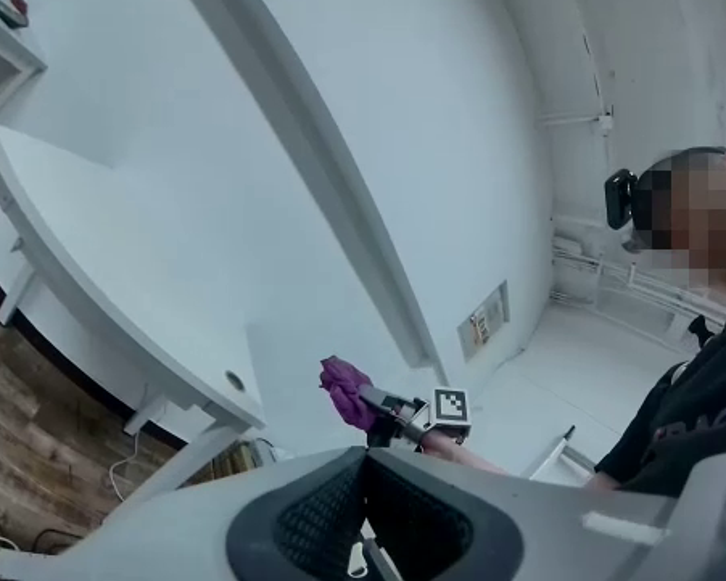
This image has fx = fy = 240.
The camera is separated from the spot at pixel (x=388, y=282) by 1259 mm.
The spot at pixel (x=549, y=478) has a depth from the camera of 1131 mm.
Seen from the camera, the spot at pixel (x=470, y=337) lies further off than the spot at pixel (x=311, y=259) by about 579 mm.
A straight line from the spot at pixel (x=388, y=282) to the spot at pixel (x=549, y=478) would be 1764 mm long.
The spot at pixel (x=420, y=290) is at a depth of 1203 mm.
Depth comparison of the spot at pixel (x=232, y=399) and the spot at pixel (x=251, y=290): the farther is the spot at pixel (x=251, y=290).
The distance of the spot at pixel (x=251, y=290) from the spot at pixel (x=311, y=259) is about 277 mm.
